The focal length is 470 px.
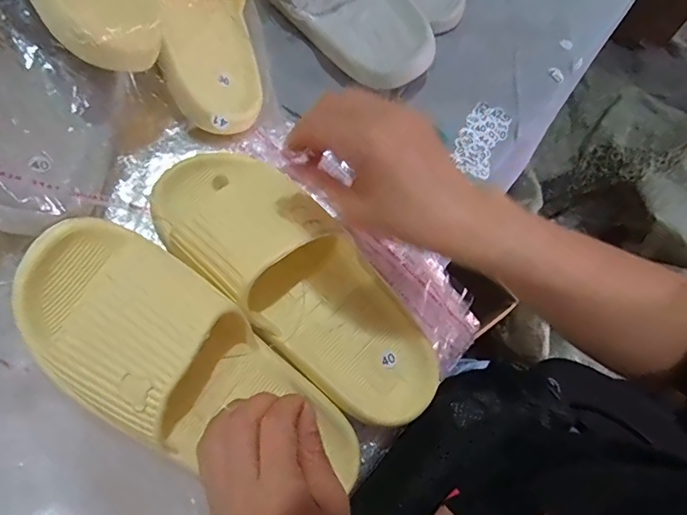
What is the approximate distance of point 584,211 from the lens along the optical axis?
1057mm

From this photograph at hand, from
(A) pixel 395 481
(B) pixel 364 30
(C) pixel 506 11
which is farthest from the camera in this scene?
(C) pixel 506 11

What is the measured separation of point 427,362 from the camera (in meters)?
0.357

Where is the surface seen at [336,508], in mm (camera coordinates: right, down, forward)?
(-4, 136, 257)

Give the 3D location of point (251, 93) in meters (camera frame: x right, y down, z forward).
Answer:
(-0.079, -0.140, 0.407)

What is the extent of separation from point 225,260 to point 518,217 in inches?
7.33

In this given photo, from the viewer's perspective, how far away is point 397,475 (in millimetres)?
399

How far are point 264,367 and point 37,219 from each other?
0.175 m

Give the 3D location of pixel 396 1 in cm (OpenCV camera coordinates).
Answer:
(5.1, -24.7, 46.0)

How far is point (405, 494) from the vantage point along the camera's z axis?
1.284 ft

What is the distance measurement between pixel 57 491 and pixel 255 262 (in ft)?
0.651

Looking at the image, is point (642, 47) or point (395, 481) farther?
point (642, 47)

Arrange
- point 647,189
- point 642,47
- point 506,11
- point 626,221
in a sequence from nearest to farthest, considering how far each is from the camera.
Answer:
point 506,11 < point 647,189 < point 626,221 < point 642,47

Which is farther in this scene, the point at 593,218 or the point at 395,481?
the point at 593,218

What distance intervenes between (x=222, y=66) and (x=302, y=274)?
0.195 m

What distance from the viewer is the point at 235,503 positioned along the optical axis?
0.769 feet

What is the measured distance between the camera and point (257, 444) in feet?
0.796

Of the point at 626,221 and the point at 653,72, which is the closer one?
the point at 626,221

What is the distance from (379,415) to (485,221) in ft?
0.532

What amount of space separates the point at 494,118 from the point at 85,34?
0.349 metres

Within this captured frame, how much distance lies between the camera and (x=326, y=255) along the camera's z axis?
35.9cm

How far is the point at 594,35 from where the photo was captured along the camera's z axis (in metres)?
0.502

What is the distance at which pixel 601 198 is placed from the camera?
3.422 ft
